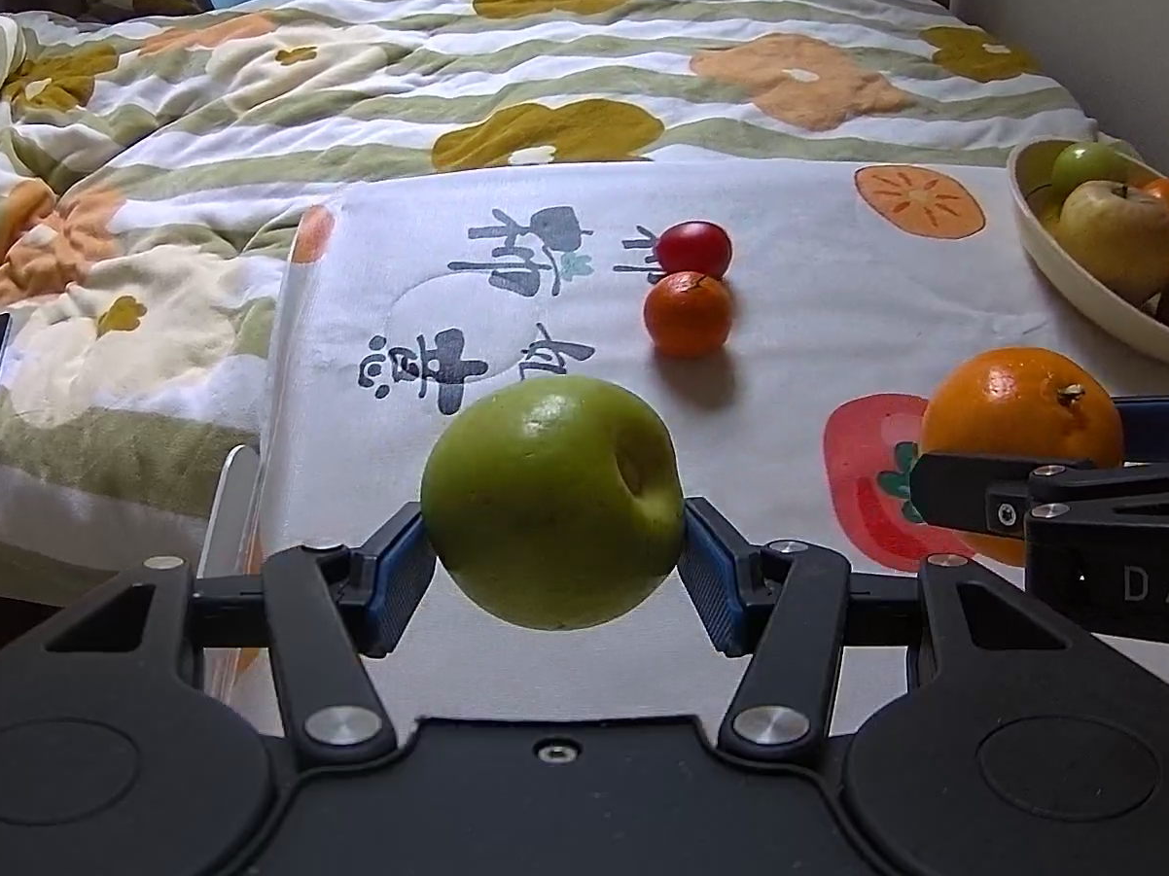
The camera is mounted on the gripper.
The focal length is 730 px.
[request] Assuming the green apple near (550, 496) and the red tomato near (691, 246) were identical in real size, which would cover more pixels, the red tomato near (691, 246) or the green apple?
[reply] the green apple
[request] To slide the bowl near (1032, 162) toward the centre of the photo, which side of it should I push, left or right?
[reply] right
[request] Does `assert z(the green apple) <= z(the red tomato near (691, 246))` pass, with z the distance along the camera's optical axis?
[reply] yes
